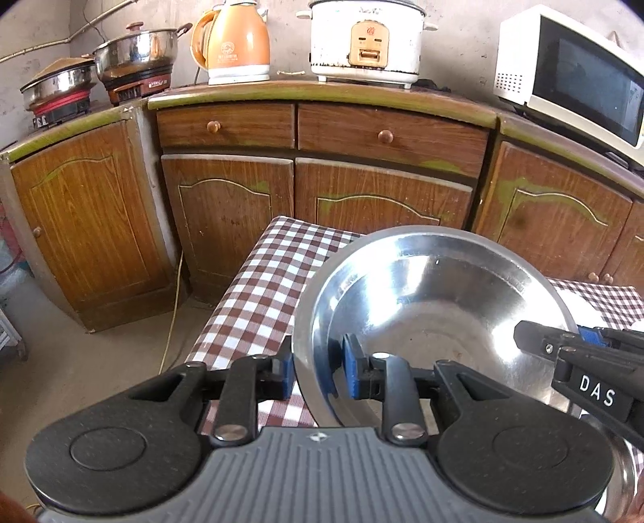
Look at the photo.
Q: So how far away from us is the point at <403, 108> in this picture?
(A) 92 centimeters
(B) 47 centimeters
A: B
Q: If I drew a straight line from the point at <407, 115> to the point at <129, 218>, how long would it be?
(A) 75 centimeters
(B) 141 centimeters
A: A
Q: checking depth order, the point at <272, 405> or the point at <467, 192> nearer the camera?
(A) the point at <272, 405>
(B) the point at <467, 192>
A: A
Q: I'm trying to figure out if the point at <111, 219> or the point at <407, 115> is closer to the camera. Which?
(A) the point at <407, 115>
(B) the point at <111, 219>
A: A
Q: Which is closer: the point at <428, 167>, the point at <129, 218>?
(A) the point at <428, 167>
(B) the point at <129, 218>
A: A
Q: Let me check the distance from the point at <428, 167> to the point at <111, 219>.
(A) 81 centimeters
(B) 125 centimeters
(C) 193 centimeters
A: A
